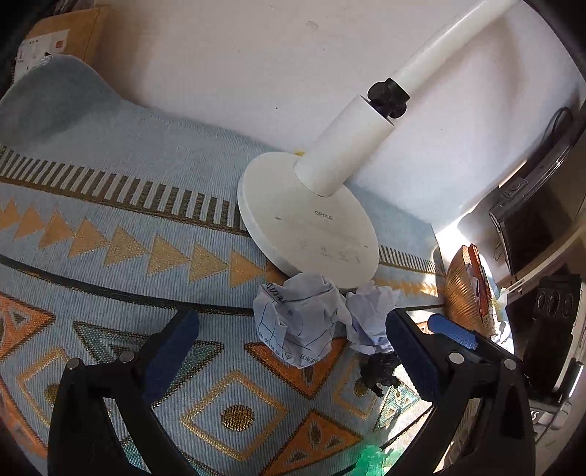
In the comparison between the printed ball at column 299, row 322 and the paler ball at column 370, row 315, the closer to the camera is the printed ball.
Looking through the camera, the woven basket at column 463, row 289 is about 0.226 m away.
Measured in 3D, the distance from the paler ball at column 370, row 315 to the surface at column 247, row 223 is 0.106 m.
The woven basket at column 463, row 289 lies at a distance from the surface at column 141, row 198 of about 0.353 m.
